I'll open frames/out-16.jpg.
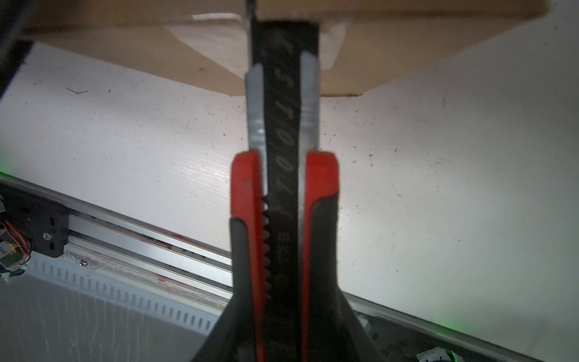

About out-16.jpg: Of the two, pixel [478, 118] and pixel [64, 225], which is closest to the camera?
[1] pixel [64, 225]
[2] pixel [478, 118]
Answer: 2
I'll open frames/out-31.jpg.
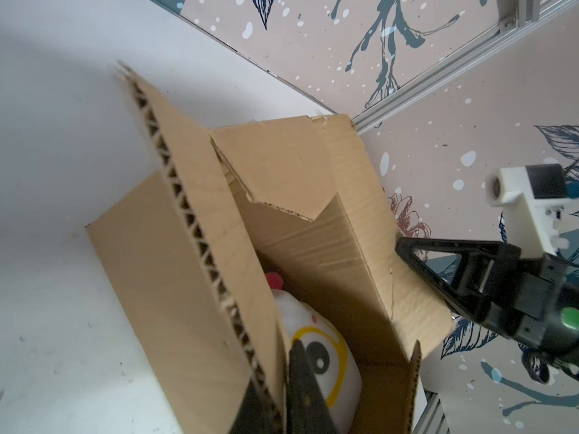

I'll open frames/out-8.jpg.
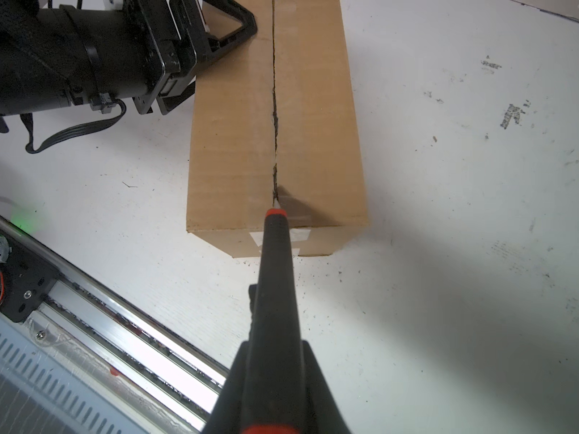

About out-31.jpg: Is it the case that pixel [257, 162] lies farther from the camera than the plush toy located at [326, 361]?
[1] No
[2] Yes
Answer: 1
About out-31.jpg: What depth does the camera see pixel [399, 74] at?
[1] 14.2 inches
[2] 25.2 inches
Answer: 2
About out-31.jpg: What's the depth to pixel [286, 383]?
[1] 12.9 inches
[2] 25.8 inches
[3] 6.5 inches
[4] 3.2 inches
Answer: 4
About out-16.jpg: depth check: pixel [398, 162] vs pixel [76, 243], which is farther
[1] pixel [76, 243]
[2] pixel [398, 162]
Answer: 1
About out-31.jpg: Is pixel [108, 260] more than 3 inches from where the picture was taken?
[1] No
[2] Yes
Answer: 2
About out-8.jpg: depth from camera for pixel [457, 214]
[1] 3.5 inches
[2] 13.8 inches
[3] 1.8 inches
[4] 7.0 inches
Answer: 2
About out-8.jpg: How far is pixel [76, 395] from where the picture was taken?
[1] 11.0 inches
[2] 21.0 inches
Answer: 1
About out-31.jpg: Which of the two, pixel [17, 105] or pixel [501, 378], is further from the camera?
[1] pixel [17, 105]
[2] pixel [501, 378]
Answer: 2
